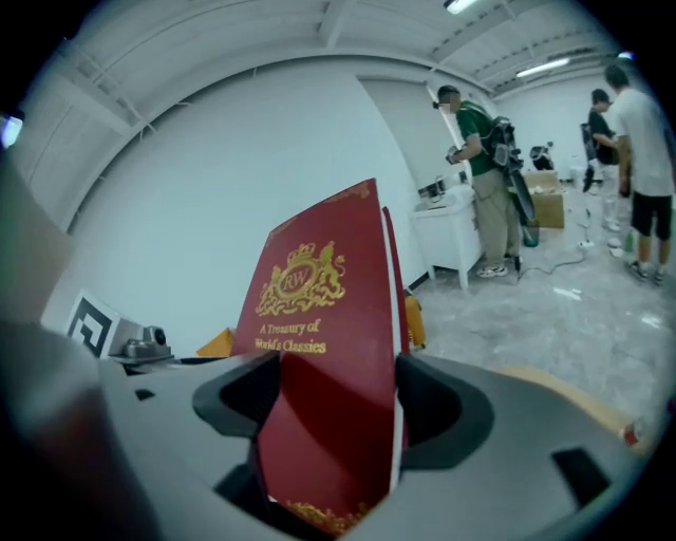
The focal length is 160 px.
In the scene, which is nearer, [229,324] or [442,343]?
[442,343]

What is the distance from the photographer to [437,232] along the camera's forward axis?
1337 millimetres

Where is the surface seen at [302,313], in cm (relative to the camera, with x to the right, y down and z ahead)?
(-2.4, 2.6, 10.4)

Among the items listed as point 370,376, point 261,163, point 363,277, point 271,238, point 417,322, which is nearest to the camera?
point 370,376

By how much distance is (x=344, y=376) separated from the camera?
73mm

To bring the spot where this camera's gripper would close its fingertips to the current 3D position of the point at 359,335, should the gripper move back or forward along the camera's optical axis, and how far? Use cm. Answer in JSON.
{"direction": "back", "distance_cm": 2.7}

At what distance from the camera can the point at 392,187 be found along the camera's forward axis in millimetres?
1416

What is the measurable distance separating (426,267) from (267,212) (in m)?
1.755

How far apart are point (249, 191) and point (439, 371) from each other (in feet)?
4.603

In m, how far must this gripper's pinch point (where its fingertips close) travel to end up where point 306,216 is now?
0.116

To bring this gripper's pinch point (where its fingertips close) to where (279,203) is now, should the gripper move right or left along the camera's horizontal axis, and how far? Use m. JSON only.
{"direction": "left", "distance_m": 0.451}

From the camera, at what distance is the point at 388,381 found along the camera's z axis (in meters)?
0.062

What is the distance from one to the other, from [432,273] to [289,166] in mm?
1815

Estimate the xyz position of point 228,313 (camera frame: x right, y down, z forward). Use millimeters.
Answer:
(-932, 334, 1186)

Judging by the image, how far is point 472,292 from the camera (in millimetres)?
1253

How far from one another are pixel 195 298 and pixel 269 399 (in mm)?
1539

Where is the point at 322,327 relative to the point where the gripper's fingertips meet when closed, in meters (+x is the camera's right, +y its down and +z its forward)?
(-0.002, -0.021, -0.013)

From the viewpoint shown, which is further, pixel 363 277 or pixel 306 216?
pixel 306 216

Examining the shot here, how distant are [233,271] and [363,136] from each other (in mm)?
1661

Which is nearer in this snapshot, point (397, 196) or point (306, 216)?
point (306, 216)

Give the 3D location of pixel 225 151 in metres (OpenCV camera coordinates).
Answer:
(-0.880, -0.957, 0.910)

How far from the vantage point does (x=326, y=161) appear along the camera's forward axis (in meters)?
1.181

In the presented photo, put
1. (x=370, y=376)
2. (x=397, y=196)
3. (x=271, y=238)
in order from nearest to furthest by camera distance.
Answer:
(x=370, y=376)
(x=271, y=238)
(x=397, y=196)

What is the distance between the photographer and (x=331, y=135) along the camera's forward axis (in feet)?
3.728

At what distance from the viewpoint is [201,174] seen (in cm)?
89.3

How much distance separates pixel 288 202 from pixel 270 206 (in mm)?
144

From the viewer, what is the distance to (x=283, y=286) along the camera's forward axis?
0.122 meters
